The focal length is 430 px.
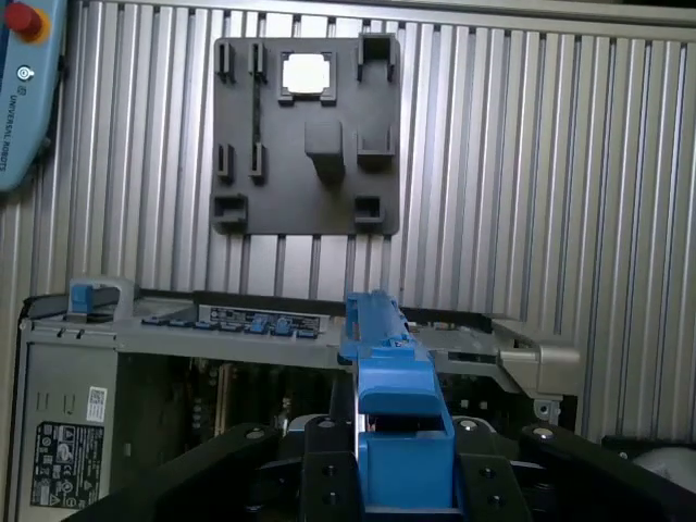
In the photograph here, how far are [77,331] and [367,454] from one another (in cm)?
29.3

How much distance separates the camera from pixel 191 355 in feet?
1.025

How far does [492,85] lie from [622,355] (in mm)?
339

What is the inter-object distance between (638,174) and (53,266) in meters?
0.666

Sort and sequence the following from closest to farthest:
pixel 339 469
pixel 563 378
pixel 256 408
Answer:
1. pixel 339 469
2. pixel 563 378
3. pixel 256 408

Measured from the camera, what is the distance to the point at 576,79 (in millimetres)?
485

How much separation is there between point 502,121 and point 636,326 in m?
0.277

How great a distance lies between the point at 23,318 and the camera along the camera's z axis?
313mm

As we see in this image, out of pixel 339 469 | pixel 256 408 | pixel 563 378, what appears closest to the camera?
pixel 339 469

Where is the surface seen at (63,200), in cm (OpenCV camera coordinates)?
(-31.7, -7.4, 47.7)

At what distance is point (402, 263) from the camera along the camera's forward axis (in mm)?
478

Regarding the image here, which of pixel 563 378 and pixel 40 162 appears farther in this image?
pixel 40 162

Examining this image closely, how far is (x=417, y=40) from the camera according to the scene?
481 millimetres

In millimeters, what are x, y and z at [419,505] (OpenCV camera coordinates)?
(17, 56, 100)

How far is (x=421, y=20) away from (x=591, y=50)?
195 millimetres

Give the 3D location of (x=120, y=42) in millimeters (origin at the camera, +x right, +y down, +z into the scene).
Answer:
(-257, -254, 482)

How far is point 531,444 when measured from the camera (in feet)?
0.368

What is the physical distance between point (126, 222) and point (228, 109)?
0.169 metres

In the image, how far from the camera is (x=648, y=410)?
19.10 inches

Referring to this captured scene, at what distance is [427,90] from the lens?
0.480m

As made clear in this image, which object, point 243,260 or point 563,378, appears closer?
point 563,378

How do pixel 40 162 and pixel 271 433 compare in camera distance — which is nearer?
pixel 271 433

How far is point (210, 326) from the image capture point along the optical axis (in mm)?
333
